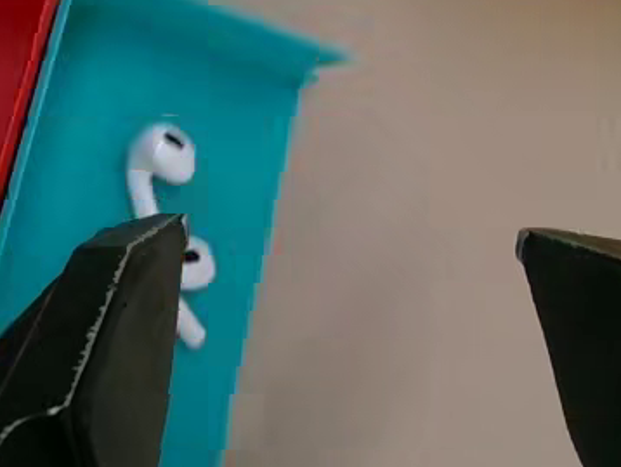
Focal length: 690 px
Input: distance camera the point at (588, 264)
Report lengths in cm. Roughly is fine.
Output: about 8 centimeters
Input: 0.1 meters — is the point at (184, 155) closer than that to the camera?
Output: no
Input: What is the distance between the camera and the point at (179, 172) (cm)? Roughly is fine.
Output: about 18 centimeters
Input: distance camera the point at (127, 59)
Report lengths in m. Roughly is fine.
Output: about 0.17 meters
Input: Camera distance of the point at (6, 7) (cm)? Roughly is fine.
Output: about 16 centimeters
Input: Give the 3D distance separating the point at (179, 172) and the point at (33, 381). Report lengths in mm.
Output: about 118 millimeters
